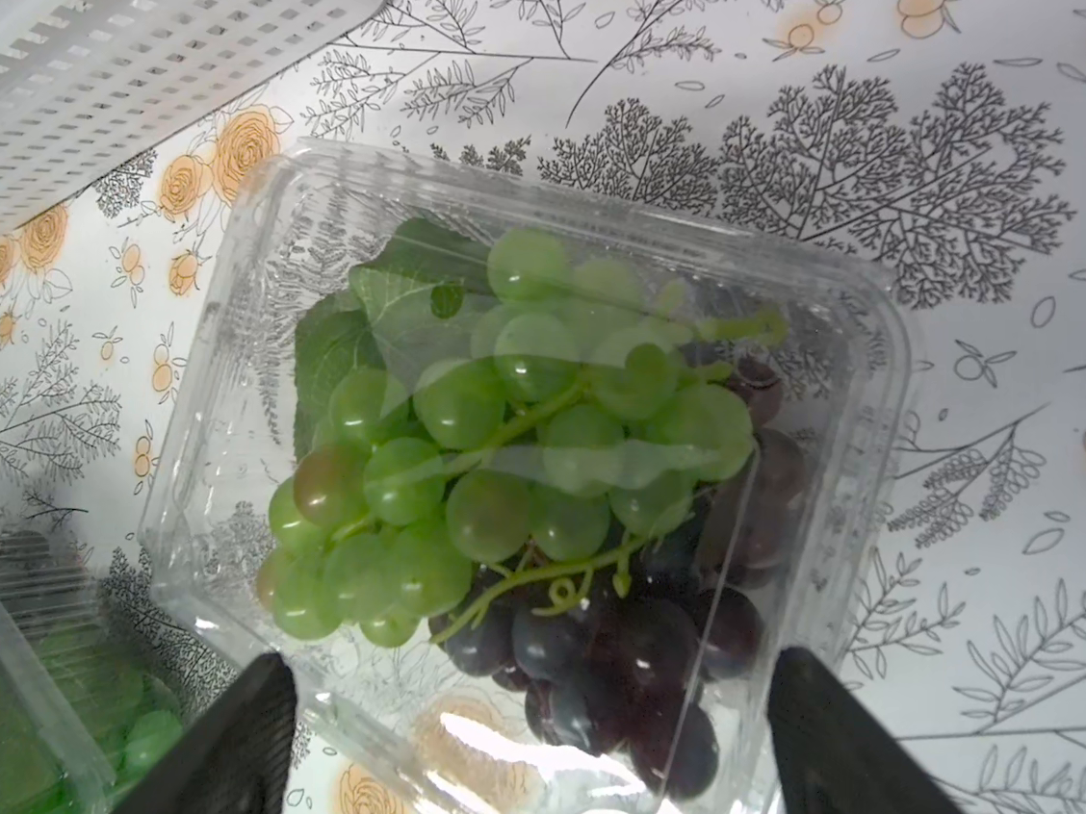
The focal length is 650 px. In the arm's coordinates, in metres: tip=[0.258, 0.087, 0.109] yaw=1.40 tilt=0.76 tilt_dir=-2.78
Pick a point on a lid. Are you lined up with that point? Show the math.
Lid: at (525, 455)
Going straight down, the gripper lands at: (625, 613)
Offset right in the picture ≈ -0.016 m
Offset up in the picture ≈ 0.031 m
Picture right, in the arm's axes = (cos(yaw), sin(yaw)) = (cos(1.40), sin(1.40)) = (0.170, 0.985)
Picture up, in the arm's axes = (-sin(yaw), cos(yaw)) = (-0.985, 0.170)
Move = offset right × picture right + offset up × picture up = -0.016 × (0.170, 0.985) + 0.031 × (-0.985, 0.170) = (-0.033, -0.010) m
Target = tip + move = (0.258, 0.087) + (-0.033, -0.010) = (0.225, 0.077) m
Distance to move = √((-0.033)² + (-0.010)²) = 0.034 m
Lined up (within 0.02 m)? 0.034 ≥ 0.02, so no
